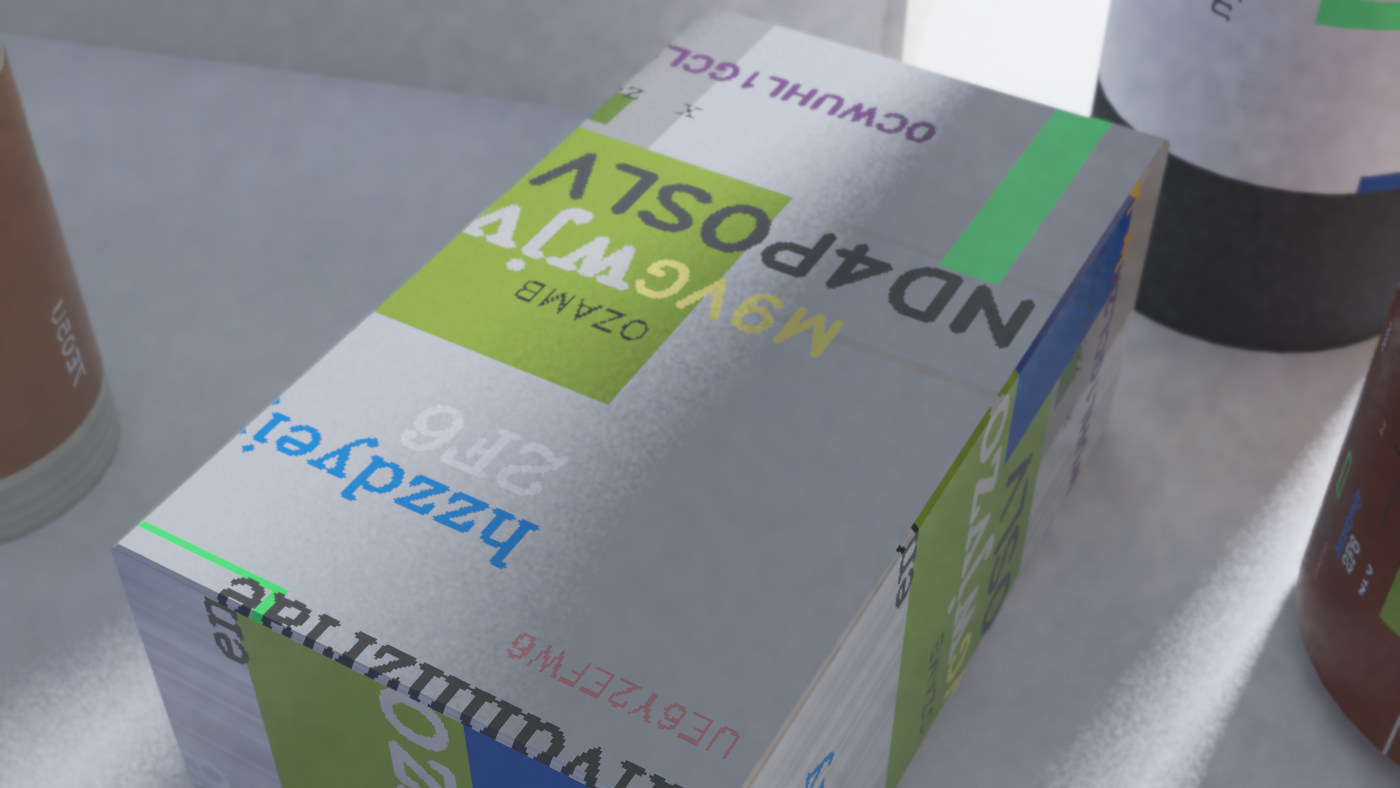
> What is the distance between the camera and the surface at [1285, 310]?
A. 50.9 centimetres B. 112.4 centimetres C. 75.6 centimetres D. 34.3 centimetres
D
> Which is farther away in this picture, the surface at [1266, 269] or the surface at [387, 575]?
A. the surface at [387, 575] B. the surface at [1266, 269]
B
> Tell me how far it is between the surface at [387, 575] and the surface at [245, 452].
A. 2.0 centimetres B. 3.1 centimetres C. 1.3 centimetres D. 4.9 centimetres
B
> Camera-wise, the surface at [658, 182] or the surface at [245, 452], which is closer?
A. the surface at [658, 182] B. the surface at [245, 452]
B
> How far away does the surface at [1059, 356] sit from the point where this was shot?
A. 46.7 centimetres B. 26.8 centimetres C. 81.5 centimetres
B
